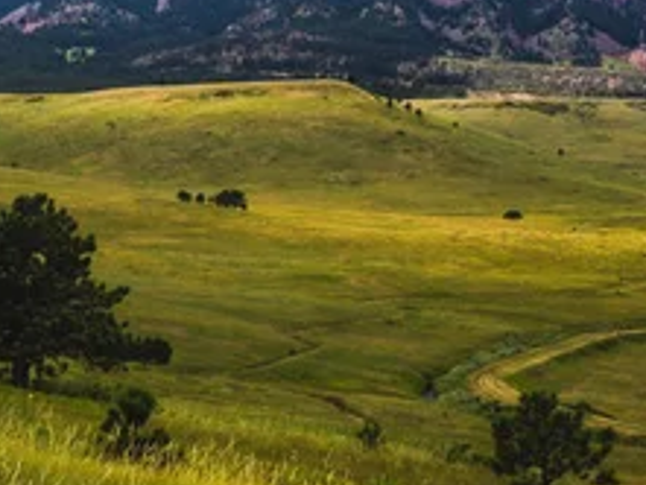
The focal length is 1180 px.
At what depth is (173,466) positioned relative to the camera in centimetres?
1494

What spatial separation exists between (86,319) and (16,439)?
4190 cm

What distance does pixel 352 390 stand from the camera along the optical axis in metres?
80.2

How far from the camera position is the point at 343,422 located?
64.0 m

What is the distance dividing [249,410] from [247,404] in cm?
388

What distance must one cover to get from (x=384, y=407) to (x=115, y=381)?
18.3m

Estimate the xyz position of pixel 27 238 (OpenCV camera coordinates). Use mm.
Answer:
(-14230, -150, 55785)

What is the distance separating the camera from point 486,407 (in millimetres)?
78535

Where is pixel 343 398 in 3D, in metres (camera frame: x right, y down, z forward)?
(1.04, 9.58, 74.28)

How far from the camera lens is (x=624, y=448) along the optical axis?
237 ft

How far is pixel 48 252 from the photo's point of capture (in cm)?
5615

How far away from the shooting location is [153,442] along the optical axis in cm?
2042

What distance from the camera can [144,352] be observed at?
76.2 metres

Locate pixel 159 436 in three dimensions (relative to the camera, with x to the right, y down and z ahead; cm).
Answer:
(-282, 335, 2026)

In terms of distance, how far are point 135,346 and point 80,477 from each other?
60950mm

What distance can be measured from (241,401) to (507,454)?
24731mm

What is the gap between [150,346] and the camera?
77577 mm

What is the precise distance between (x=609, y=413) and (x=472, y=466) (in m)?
38.2
